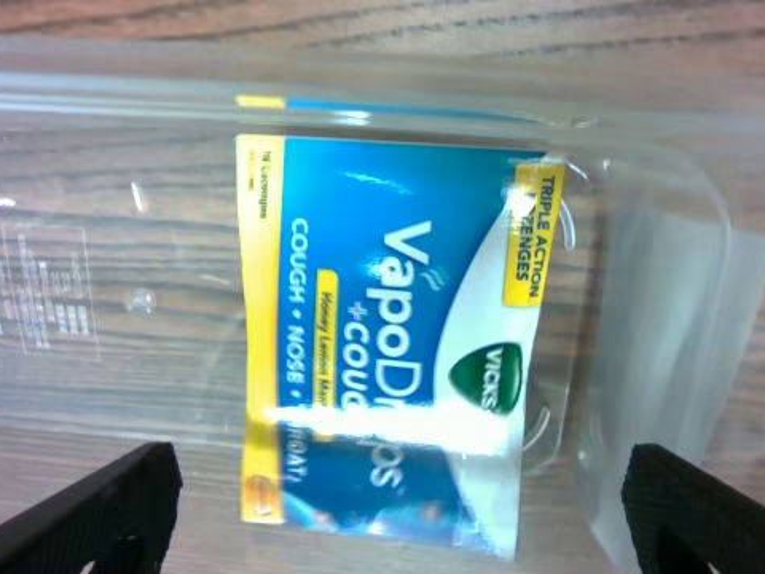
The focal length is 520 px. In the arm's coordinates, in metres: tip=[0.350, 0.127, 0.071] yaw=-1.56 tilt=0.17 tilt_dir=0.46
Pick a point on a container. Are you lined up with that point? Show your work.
Container: pixel (725, 318)
Spot straight below the gripper: (405, 377)
Offset right in the picture ≈ 0.098 m
Offset up in the picture ≈ 0.006 m
Picture right, in the arm's axes = (cos(yaw), sin(yaw)) = (cos(-1.56), sin(-1.56)) = (0.011, -1.000)
Picture up, in the arm's axes = (-sin(yaw), cos(yaw)) = (1.000, 0.011)
Move = offset right × picture right + offset up × picture up = 0.098 × (0.011, -1.000) + 0.006 × (1.000, 0.011) = (0.007, -0.098) m
Goal = tip + move = (0.350, 0.127) + (0.007, -0.098) = (0.357, 0.029) m
Length of the move = √(0.007² + (-0.098)²) = 0.098 m
Lined up (within 0.02 m)? 0.098 ≥ 0.02, so no
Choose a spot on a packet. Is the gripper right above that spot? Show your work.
Packet: pixel (396, 231)
Spot straight below the gripper: (405, 377)
Offset right in the picture ≈ -0.003 m
Offset up in the picture ≈ 0.038 m
Picture right, in the arm's axes = (cos(yaw), sin(yaw)) = (cos(-1.56), sin(-1.56)) = (0.011, -1.000)
Picture up, in the arm's axes = (-sin(yaw), cos(yaw)) = (1.000, 0.011)
Move = offset right × picture right + offset up × picture up = -0.003 × (0.011, -1.000) + 0.038 × (1.000, 0.011) = (0.038, 0.003) m
Goal = tip + move = (0.350, 0.127) + (0.038, 0.003) = (0.388, 0.130) m
Length of the move = √(0.038² + 0.003²) = 0.038 m
Lined up (within 0.02 m)? 0.038 ≥ 0.02, so no
